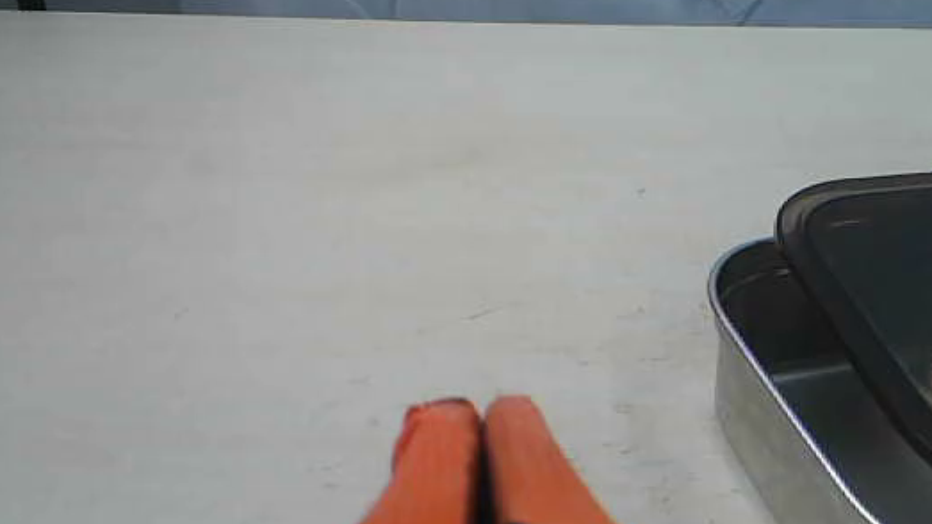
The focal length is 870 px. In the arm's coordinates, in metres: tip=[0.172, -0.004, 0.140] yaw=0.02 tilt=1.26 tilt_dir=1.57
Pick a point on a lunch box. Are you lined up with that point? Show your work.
Lunch box: pixel (831, 469)
Where the gripper would land if lowered vertically: below the picture
Offset right in the picture ~ 0.105 m
Offset up in the picture ~ 0.080 m
Picture right, in the arm's axes = (cos(yaw), sin(yaw)) = (cos(0.02), sin(0.02)) = (1.000, 0.020)
Picture up, in the arm's axes = (-sin(yaw), cos(yaw)) = (-0.020, 1.000)
Move = offset right * picture right + offset up * picture up = 0.105 * (1.000, 0.020) + 0.080 * (-0.020, 1.000) = (0.103, 0.082) m
Goal = tip + move = (0.172, -0.004) + (0.103, 0.082) = (0.275, 0.078) m
Length of the move = sqrt(0.103**2 + 0.082**2) = 0.132 m
Lined up (within 0.02 m)? 0.132 >= 0.02, so no
